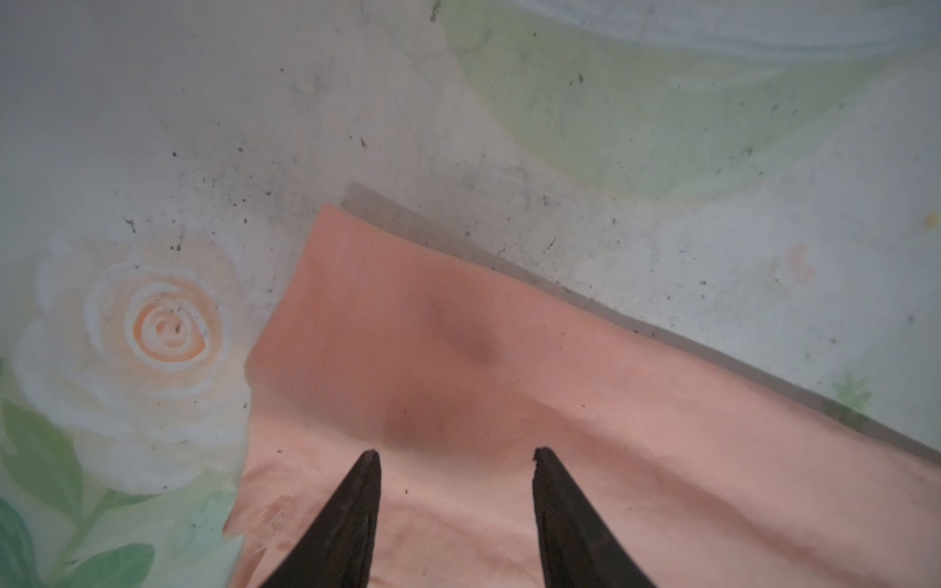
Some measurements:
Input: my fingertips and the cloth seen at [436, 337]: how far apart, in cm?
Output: about 4.8 centimetres
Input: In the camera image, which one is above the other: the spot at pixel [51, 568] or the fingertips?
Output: the fingertips
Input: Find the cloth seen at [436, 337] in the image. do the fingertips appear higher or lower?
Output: lower
